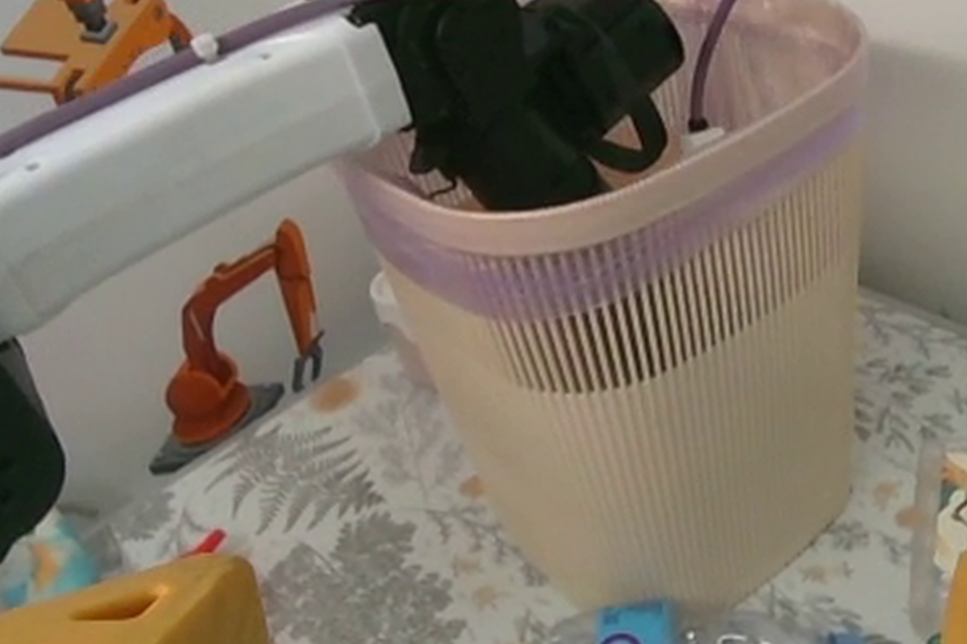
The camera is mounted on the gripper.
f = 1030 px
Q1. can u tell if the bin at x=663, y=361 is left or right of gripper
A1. right

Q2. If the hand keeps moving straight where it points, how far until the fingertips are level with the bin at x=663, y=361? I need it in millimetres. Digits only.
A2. 323

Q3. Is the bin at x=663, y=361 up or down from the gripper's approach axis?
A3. down

